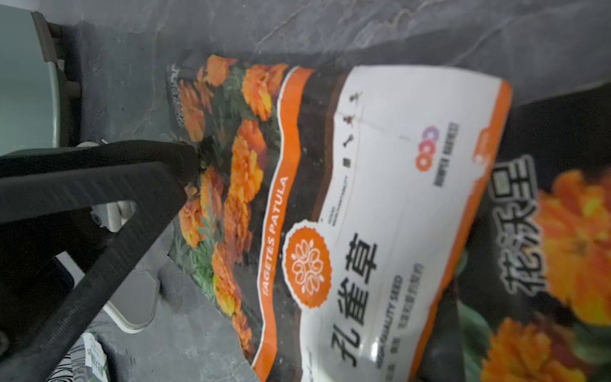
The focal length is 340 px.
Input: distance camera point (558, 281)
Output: I'd estimate 5.9 cm.
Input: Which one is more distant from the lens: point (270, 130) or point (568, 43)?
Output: Point (270, 130) is farther.
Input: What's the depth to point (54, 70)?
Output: It's 33.4 cm away.
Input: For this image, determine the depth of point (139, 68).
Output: Close to 23.5 cm.
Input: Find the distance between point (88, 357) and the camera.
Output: 43.8 cm.
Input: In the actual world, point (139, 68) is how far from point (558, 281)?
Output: Around 24.8 cm, point to point.
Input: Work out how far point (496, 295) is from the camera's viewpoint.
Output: Maybe 6.9 cm.
